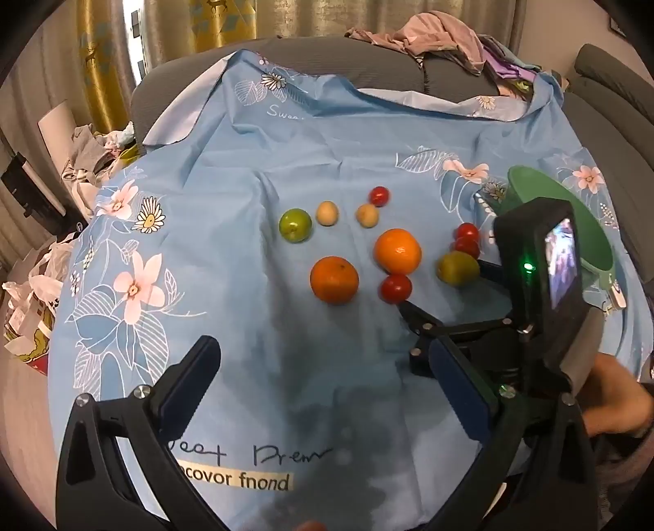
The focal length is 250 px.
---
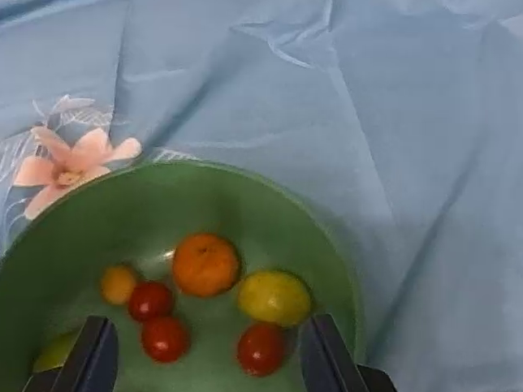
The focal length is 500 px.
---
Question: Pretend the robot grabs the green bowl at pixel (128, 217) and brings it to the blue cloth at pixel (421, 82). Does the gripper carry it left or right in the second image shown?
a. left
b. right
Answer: b

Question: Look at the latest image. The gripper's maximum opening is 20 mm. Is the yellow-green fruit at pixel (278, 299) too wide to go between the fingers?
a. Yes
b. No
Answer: a

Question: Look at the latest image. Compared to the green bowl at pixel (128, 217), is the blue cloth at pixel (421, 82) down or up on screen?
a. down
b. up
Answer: b

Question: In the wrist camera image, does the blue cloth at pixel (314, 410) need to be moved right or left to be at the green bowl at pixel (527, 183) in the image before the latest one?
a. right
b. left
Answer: a

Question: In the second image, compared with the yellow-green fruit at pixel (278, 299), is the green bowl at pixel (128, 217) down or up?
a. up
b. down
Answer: a

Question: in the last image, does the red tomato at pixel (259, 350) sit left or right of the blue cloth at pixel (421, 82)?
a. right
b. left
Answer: b

